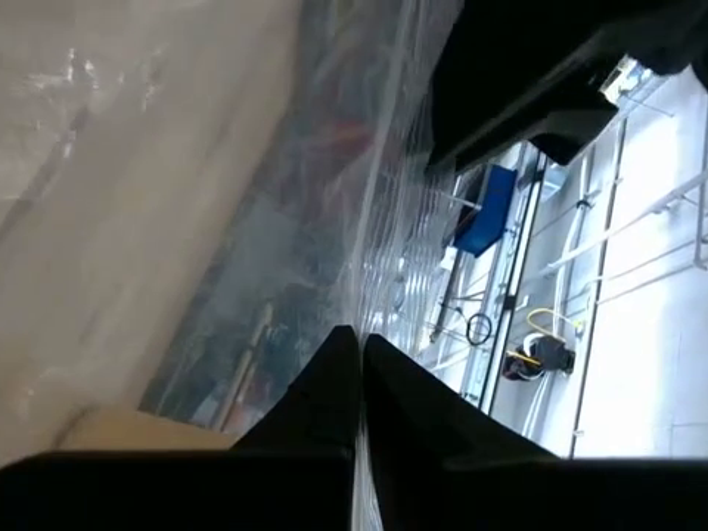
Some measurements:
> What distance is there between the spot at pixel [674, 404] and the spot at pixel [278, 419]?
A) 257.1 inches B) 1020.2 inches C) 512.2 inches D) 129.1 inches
D
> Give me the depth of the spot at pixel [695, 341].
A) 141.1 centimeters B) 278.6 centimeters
B
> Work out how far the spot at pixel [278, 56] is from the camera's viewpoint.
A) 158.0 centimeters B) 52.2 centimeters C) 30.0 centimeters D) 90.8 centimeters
B
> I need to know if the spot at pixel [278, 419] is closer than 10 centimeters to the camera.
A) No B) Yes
B
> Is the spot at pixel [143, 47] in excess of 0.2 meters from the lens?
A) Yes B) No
A
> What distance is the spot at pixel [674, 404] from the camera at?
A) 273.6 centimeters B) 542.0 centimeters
A
